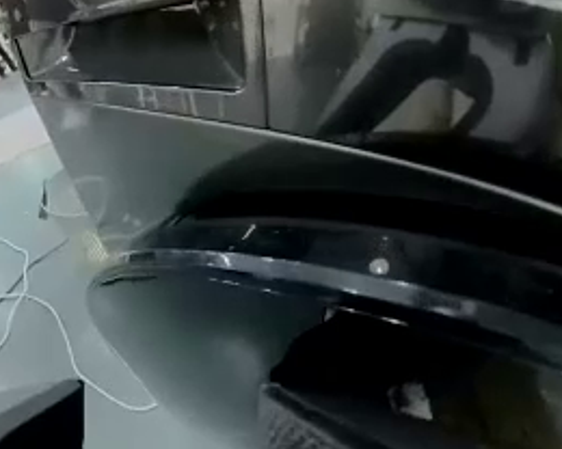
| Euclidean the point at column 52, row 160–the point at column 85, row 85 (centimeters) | 173.8 |
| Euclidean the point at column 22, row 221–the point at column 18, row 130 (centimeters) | 130.1 |
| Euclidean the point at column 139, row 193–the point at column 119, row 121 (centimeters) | 5.5 |
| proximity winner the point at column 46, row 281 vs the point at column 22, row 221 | point at column 46, row 281 |
